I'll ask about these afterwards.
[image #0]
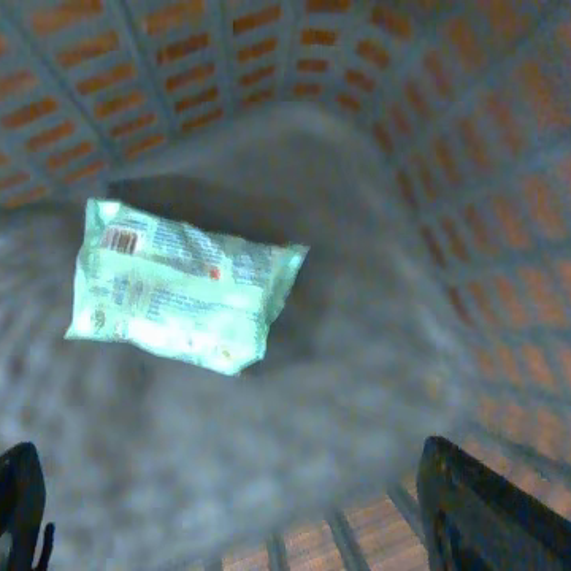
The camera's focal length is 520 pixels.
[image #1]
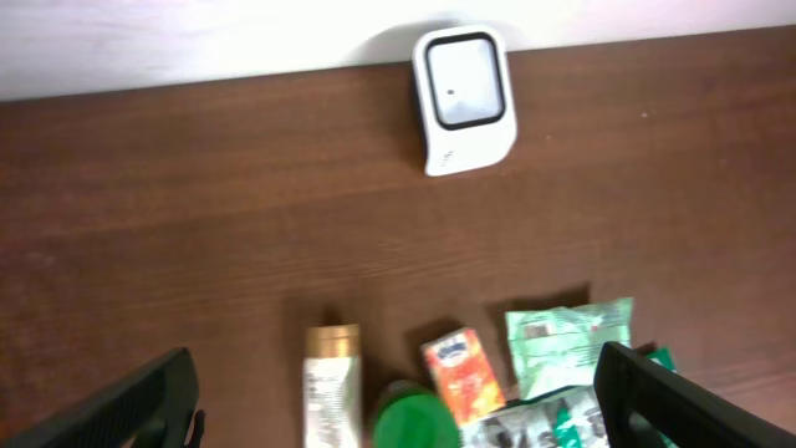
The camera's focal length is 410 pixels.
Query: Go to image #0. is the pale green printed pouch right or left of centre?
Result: Left
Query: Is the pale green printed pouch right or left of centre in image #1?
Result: Right
